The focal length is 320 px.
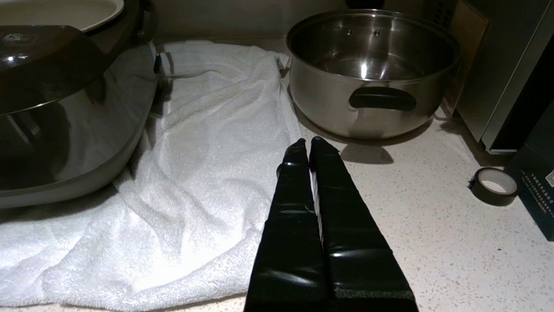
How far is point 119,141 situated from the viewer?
0.361 metres

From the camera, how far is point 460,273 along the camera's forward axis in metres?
0.322

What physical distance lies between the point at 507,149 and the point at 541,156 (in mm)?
42

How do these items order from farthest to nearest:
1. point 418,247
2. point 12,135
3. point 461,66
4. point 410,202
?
point 461,66 > point 410,202 > point 418,247 > point 12,135

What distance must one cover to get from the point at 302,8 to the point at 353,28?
0.138m

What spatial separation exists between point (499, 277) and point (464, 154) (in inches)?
7.38

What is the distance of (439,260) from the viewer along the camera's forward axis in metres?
0.334

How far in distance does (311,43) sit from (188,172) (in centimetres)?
30.7

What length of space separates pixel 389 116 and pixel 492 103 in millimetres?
133

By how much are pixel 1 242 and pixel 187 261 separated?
0.704 feet

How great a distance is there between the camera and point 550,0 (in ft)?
1.008

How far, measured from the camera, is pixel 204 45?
66.2 centimetres

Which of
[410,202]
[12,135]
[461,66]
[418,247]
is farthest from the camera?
[461,66]

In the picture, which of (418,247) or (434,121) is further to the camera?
(434,121)

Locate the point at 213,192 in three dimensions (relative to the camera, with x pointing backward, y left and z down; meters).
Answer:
(-0.397, 0.080, 0.047)

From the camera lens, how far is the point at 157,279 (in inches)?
12.42

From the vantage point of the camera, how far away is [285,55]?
636 mm

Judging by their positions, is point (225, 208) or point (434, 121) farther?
point (434, 121)

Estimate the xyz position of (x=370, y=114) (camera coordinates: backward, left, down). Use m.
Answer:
(-0.416, -0.126, -0.056)

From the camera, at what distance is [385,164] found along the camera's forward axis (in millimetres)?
436

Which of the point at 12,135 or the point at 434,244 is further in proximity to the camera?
the point at 434,244

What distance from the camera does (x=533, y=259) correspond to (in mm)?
331

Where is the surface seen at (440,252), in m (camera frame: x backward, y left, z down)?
(-0.340, -0.184, 0.108)
